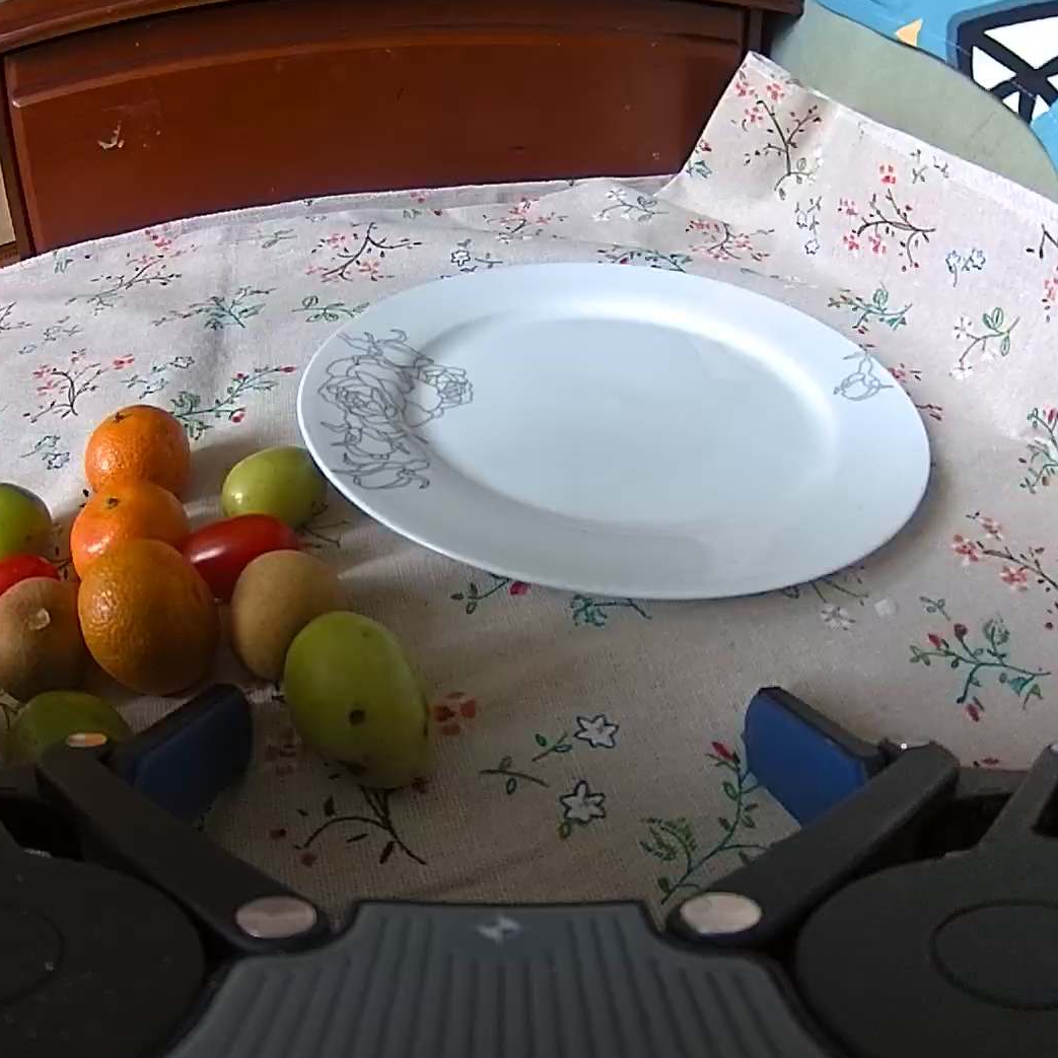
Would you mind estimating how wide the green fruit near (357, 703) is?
Approximately 0.025 m.
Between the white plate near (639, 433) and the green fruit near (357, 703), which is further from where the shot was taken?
Farther: the white plate
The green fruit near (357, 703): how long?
Around 0.036 m, longest side.
